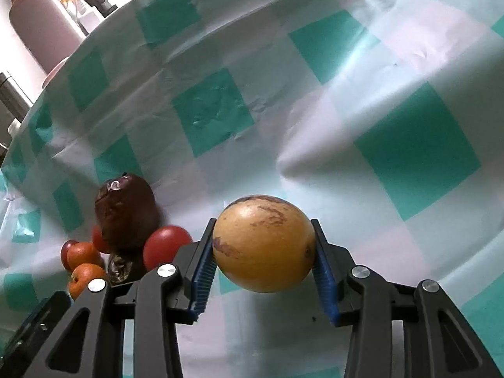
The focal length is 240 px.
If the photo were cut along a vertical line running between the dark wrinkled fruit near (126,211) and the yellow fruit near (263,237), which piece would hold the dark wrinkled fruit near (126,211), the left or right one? left
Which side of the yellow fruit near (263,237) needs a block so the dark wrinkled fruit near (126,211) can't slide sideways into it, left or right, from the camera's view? left
